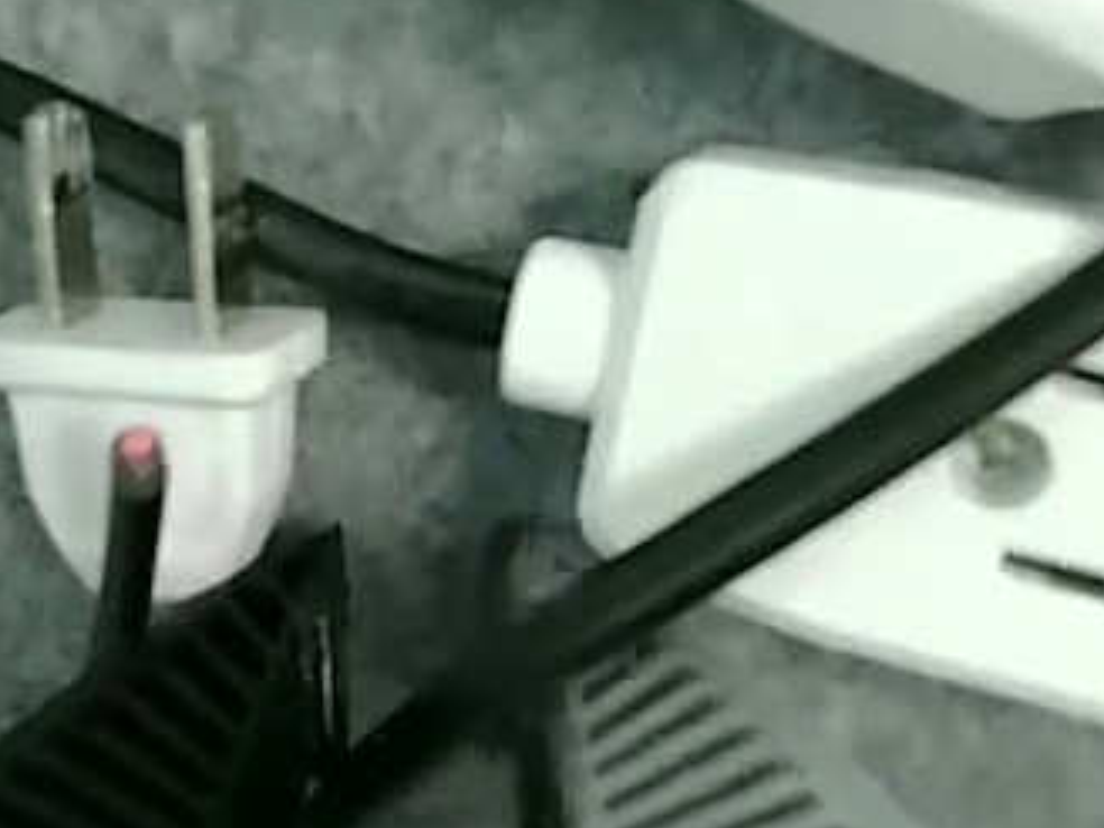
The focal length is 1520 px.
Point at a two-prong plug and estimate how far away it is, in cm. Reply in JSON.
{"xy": [200, 371], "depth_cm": 10.2}
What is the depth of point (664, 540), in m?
0.10
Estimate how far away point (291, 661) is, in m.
0.11
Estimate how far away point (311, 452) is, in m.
0.12
